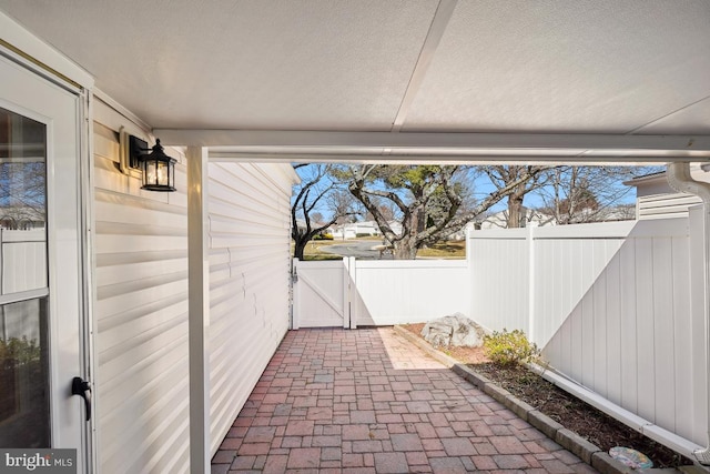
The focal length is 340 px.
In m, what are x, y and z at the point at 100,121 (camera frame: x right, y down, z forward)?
(-1.13, -0.51, 1.51)

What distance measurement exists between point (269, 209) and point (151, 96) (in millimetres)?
3533

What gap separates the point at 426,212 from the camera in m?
10.6

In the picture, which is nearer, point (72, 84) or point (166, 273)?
point (72, 84)

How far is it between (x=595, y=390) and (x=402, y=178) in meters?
7.42

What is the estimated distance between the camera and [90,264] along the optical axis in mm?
1353

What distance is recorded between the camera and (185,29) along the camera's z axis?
1.02 m

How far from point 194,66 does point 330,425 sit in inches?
118

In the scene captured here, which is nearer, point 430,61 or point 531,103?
point 430,61

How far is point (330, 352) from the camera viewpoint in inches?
199

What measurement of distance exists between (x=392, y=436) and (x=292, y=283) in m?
3.86

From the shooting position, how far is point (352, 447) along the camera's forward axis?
9.10ft

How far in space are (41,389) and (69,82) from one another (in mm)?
1078

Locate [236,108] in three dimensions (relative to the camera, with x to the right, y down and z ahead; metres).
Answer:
(-0.56, -0.61, 1.62)

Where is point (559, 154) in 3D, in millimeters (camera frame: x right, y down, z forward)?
(1346, -540, 2242)

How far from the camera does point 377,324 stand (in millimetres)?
6469

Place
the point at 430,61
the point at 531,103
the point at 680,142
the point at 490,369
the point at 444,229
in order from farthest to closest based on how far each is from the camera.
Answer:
the point at 444,229
the point at 490,369
the point at 680,142
the point at 531,103
the point at 430,61

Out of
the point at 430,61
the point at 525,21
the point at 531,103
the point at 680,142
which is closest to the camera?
the point at 525,21

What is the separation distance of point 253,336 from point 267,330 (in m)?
0.71

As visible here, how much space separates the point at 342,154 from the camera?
7.34 ft

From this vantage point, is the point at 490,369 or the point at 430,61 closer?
the point at 430,61

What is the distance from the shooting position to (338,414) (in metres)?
3.28

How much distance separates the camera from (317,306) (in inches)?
253
